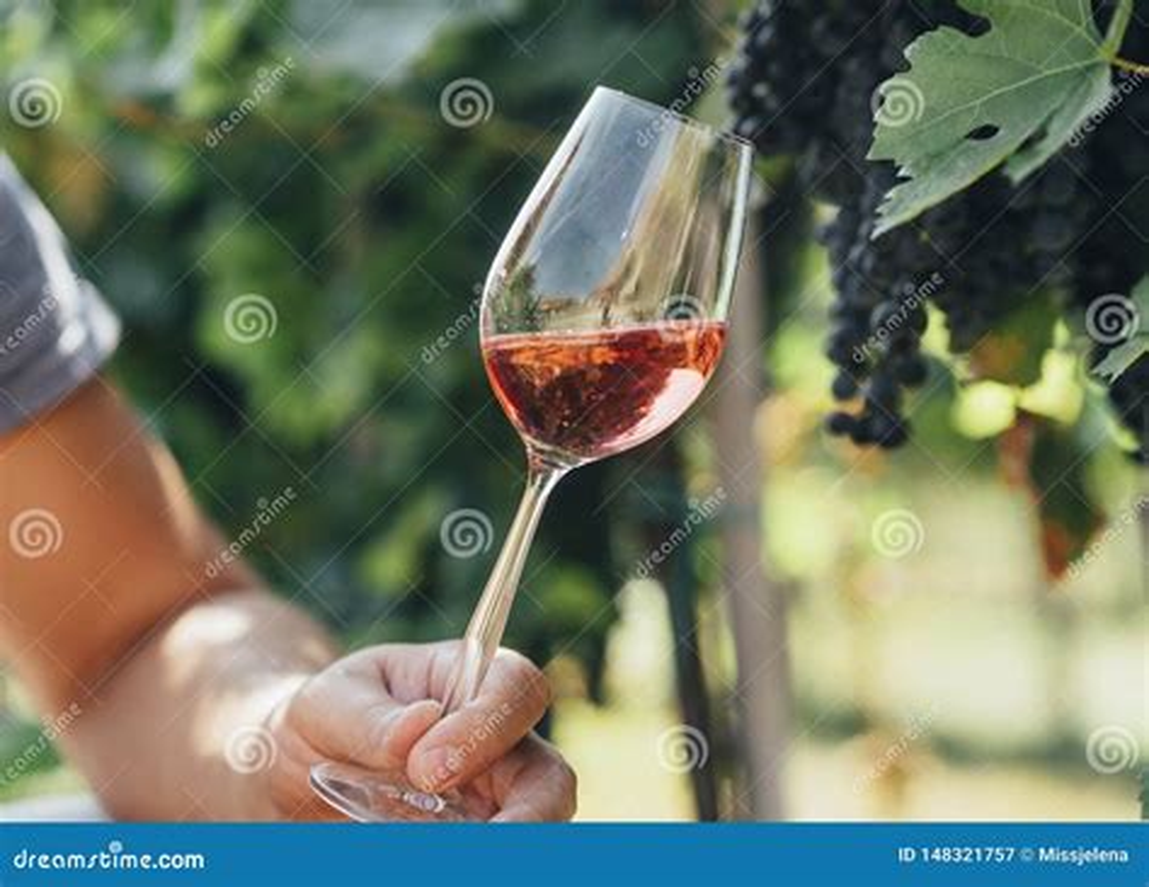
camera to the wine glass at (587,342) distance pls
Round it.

I'd estimate 76 cm.

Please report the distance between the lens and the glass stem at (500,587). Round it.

The depth is 76 cm.

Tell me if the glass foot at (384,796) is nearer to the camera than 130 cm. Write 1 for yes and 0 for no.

1

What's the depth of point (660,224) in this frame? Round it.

77 cm, roughly.

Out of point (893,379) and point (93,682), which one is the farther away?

Point (93,682), by depth.

